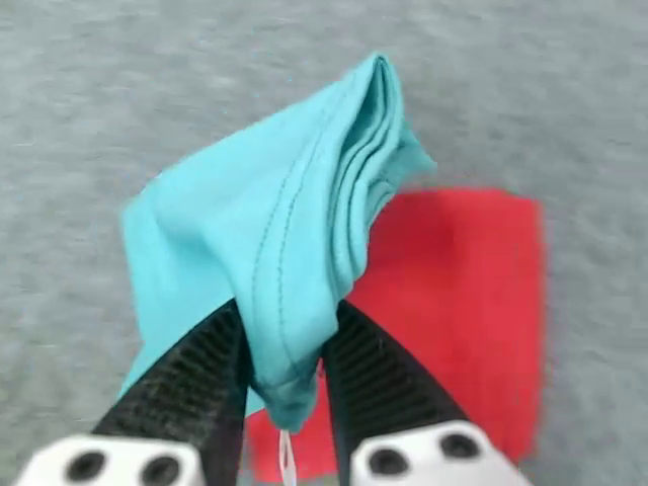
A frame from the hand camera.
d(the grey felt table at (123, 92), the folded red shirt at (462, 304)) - 9.0 in
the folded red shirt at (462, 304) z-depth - 9.7 in
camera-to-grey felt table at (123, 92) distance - 10.8 in
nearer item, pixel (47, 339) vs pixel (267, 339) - Pixel (267, 339)
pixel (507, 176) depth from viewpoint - 11.0 in
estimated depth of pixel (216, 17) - 11.1 in
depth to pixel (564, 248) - 10.8 in
